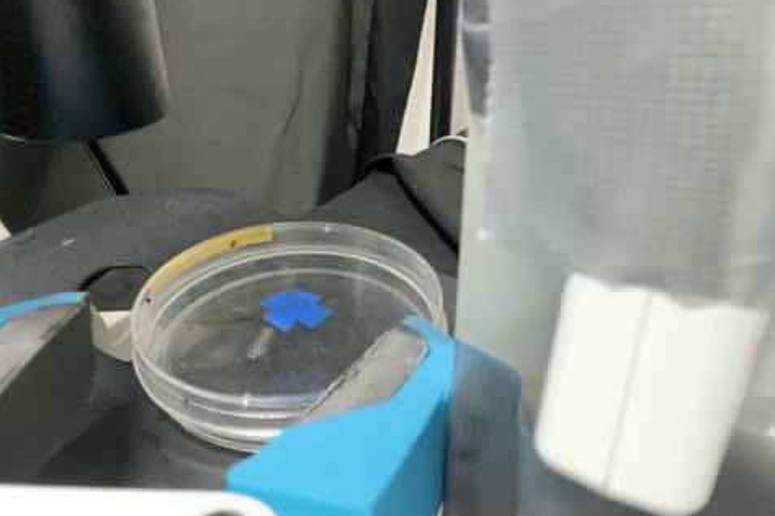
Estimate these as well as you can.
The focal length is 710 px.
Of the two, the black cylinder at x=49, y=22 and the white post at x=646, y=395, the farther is the black cylinder.
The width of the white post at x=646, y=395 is 2.1 cm.
